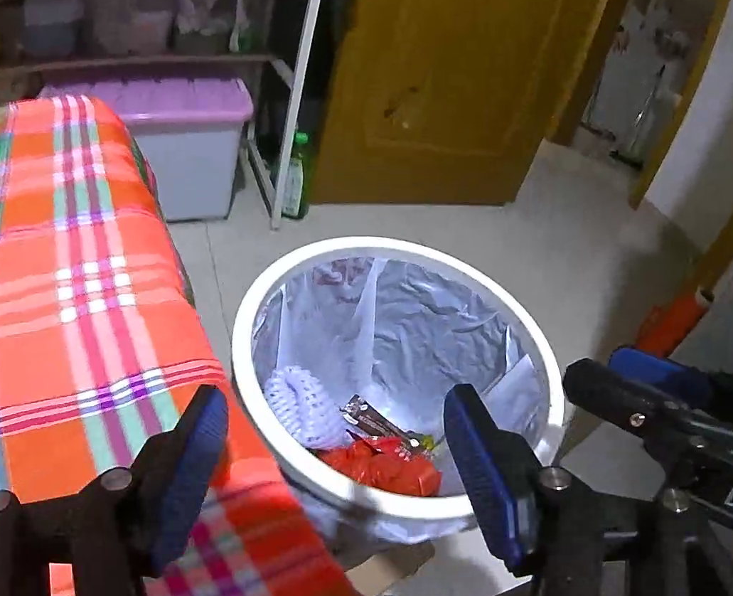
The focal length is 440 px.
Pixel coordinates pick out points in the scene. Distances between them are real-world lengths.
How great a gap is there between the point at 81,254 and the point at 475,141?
1.303m

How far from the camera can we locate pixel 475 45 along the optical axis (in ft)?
3.456

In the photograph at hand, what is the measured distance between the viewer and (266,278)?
1.033ft

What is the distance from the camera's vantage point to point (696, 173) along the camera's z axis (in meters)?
1.787

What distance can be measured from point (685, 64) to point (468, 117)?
2789mm

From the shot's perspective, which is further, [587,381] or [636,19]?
[636,19]

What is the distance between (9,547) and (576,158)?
9.754 ft

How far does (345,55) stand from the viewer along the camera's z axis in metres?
0.948

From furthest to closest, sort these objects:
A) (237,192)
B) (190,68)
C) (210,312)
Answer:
(237,192)
(190,68)
(210,312)

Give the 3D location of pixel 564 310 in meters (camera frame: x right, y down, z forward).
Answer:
(0.600, 0.042, 1.228)

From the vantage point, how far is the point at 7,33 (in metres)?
0.675

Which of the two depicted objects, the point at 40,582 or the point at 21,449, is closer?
the point at 40,582

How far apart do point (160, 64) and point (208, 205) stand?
442 mm

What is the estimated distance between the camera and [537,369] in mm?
329

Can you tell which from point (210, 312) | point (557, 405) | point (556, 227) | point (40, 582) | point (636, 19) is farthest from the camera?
point (636, 19)

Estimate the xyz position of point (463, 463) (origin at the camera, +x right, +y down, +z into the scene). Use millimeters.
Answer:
(24, 41, 101)

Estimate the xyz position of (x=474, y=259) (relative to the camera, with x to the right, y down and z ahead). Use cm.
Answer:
(32.7, -11.4, 128.9)

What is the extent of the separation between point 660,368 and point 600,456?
0.681 metres

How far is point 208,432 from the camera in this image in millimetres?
100

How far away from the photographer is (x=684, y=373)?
6.56 inches

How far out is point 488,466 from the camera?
8.5 centimetres

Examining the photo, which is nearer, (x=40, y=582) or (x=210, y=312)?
(x=40, y=582)

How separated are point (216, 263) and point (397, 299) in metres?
0.701
